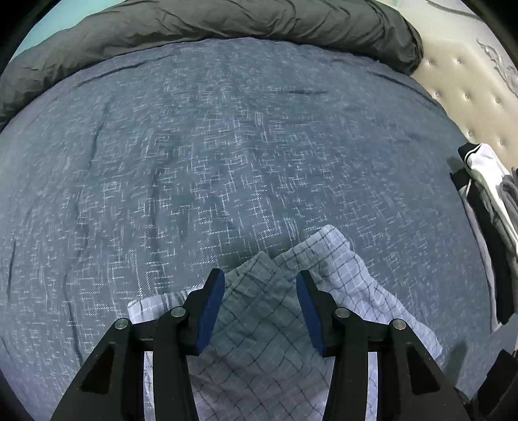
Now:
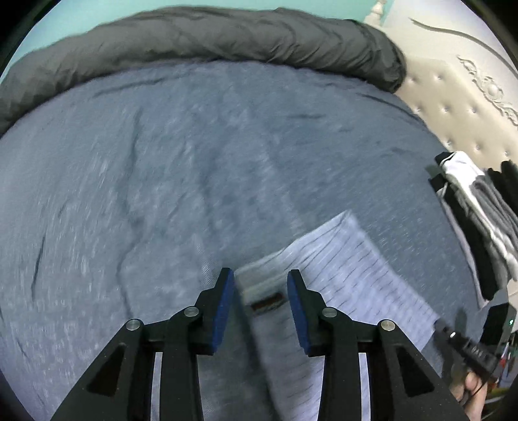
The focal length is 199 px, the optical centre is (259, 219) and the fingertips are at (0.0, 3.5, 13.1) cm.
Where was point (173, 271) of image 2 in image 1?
[111, 288]
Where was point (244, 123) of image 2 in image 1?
[221, 101]
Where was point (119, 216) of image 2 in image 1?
[70, 220]
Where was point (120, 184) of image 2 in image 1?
[76, 184]
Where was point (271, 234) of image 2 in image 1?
[229, 248]
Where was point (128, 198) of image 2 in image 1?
[80, 199]
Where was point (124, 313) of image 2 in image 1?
[71, 328]
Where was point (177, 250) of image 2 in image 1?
[117, 264]
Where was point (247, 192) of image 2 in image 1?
[208, 188]
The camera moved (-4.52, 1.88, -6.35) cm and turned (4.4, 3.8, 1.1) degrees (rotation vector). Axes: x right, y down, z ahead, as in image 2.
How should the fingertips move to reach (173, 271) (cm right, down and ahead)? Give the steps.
In image 1: (111, 288)
Lens distortion: too large to triangulate
Depth by eye ≈ 17.4 cm
Right of the camera ≈ -8.2 cm
Down from the camera ≈ 4.9 cm
From the fingertips = (right, down, depth) - fingertips = (-8.2, 4.9, 17.4) - (0.0, 3.5, 13.1) = (-8.2, 1.4, 4.3) cm
Would closing now pinch that exact spot? no
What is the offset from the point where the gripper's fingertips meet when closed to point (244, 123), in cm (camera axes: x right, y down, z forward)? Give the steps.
In image 1: (221, 101)
Lens distortion: too large to triangulate
Depth by eye ≈ 30.7 cm
Right of the camera ≈ -2.5 cm
Down from the camera ≈ -16.3 cm
From the fingertips = (right, down, depth) - fingertips = (-2.5, -16.3, 30.7) - (0.0, 3.5, 13.1) = (-2.5, -19.8, 17.6) cm
Would closing now pinch that exact spot? no
